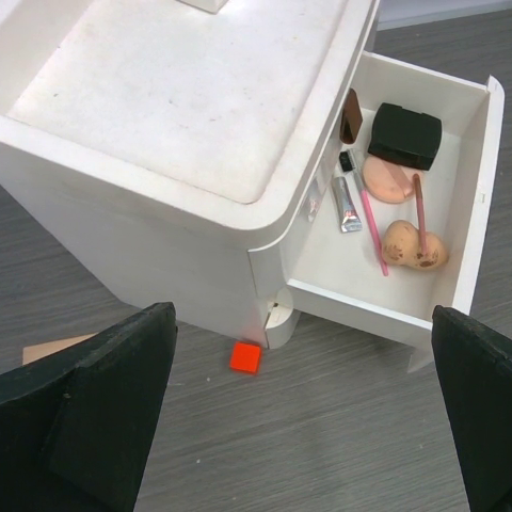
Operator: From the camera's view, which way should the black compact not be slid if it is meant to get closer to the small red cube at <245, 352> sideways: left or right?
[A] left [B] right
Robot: B
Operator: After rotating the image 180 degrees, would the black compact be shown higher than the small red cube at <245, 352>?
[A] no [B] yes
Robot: A
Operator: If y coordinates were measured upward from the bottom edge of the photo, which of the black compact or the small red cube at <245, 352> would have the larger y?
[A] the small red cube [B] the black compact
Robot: B
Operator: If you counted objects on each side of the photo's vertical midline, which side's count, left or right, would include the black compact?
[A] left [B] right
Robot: B
